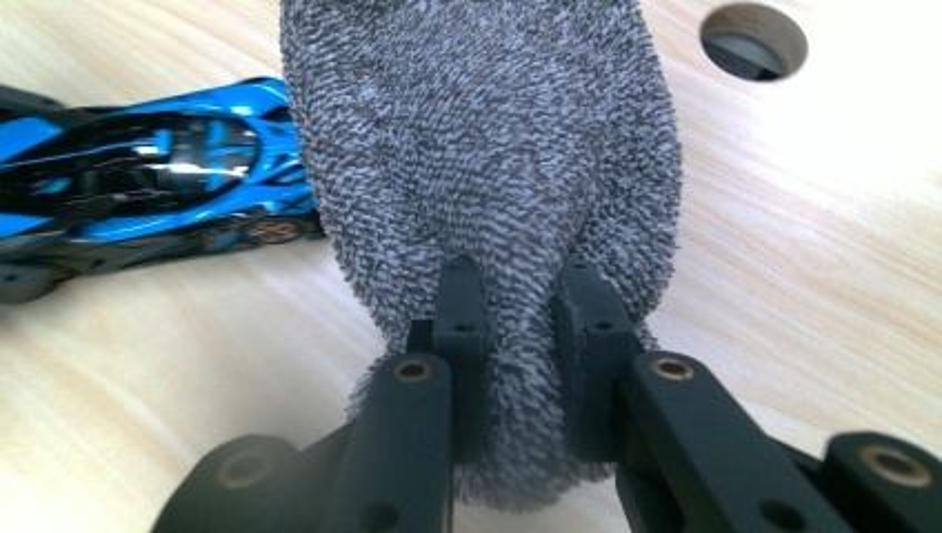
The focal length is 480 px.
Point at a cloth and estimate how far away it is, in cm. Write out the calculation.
Location: (489, 143)
Edges: (336, 255), (672, 255)
Span in pixels = 672 - 336 = 336 px
Physical span ≈ 7.7 cm
Distance from the camera = focal length * physical span / span in pixels = 480 * 7.7 / 336 = 11.0 cm
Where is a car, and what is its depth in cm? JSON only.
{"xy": [143, 167], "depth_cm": 17.4}
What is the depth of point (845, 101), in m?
0.217
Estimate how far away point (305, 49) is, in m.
0.118
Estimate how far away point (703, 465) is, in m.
0.052
